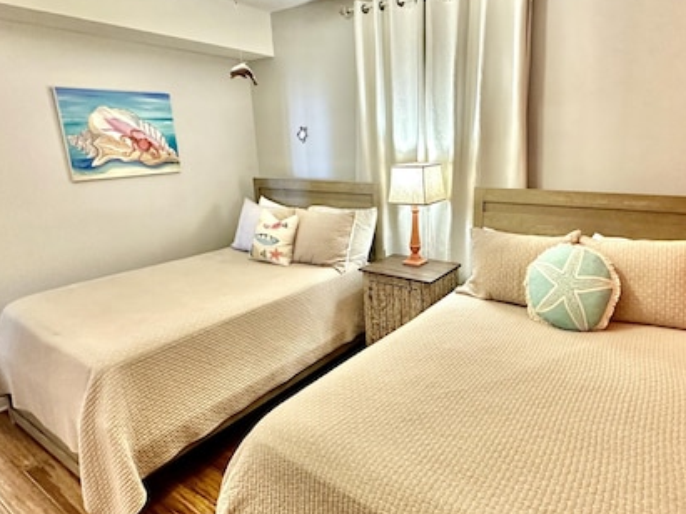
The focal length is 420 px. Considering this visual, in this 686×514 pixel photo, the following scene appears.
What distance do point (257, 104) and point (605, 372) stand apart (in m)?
3.37

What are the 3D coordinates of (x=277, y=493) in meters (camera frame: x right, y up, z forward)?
(-0.16, -0.62, 1.16)

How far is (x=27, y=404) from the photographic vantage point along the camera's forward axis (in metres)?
2.31

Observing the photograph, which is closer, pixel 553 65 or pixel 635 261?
pixel 635 261

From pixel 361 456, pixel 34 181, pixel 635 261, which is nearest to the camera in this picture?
pixel 361 456

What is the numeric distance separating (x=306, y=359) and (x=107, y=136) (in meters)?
1.99

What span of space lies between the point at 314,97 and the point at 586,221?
2191 mm

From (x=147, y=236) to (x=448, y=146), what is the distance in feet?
7.48

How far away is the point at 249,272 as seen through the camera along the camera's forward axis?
111 inches

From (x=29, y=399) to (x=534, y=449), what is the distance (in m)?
2.34

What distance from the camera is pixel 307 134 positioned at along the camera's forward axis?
11.1ft

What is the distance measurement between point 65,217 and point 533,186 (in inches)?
115

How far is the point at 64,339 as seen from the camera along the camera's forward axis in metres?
2.06

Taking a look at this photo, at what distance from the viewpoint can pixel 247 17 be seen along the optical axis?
10.6 feet

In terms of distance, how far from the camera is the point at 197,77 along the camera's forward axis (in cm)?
341

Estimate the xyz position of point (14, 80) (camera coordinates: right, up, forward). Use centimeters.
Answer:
(-182, 100, 266)

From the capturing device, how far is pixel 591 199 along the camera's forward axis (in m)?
2.00

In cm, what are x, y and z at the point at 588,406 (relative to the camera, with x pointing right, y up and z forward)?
(74, -45, 117)

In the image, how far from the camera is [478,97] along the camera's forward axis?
2332 mm

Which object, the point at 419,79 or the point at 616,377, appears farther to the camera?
the point at 419,79

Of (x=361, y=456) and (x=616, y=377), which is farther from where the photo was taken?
(x=616, y=377)

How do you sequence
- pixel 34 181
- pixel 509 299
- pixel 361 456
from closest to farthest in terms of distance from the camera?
pixel 361 456
pixel 509 299
pixel 34 181

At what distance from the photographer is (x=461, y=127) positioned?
249 centimetres
